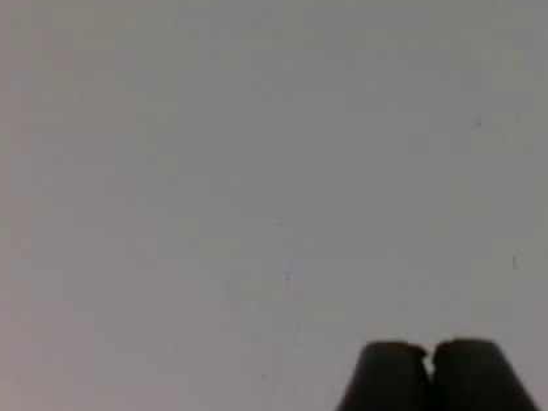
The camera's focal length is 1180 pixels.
> how far away is the point at (284, 41) from the point at (62, 295)
Give it in cm. Digits only.
16.7
> How long would a straight line from the point at (478, 270) to the point at (284, 410) be (cm)? Digits only.
12.2
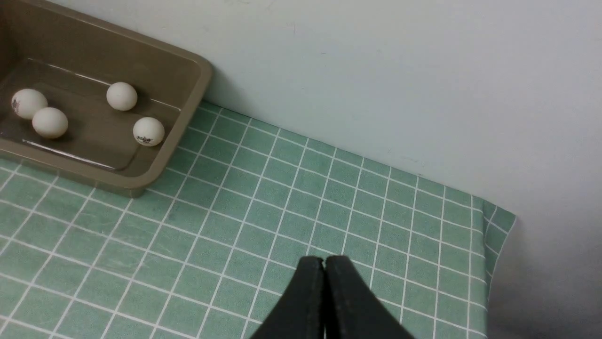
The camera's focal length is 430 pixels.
> how far away is the point at (116, 269) from the point at (20, 154)
Give it in cm. Digits only.
16.2
> How long would a straight line from the point at (292, 29) to the point at (323, 205) be (cm)? Digits only.
25.0
